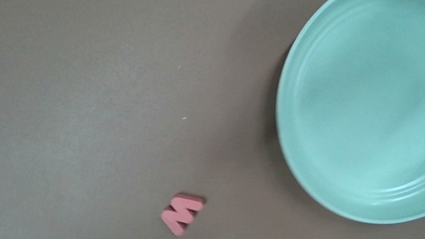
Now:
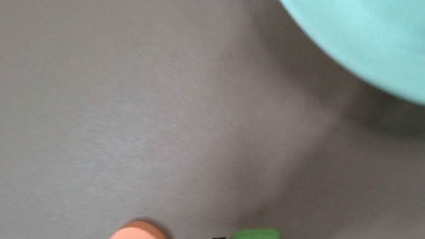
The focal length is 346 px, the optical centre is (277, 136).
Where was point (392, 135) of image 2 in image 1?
[338, 222]
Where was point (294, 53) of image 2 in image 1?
[292, 179]
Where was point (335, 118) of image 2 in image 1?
[309, 212]
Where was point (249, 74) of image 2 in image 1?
[267, 188]
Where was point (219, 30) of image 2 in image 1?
[254, 165]
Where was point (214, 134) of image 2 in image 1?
[243, 217]
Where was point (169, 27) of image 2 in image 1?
[226, 161]
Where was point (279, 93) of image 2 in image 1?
[282, 198]
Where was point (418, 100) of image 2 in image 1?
[352, 216]
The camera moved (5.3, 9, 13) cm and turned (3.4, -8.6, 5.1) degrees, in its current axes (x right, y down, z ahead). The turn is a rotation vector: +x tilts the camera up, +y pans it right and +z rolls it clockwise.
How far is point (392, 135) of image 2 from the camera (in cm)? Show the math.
Match in image 1: (338, 222)
Lens distortion: small
With the camera's turn undone = (338, 222) rotated by (-3.4, 8.6, -5.1) degrees = (404, 240)
Disparity in y = 240 - 135 = 105 px
Pixels from centre = 240 - 136 = 104 px
Depth = (focal length · move down - pixels from centre · move ahead) / disparity = (346 · 9 - 104 · 13) / 105 = (3114 - 1352) / 105 = 1762 / 105 = 16.8 cm
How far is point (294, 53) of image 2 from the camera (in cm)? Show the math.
Match in image 1: (292, 179)
Lens distortion: small
With the camera's turn undone = (292, 179) rotated by (-3.4, 8.6, -5.1) degrees = (350, 197)
Disparity in y = 197 - 53 = 144 px
Pixels from centre = 197 - 136 = 61 px
Depth = (focal length · move down - pixels from centre · move ahead) / disparity = (346 · 9 - 61 · 13) / 144 = (3114 - 793) / 144 = 2321 / 144 = 16.1 cm
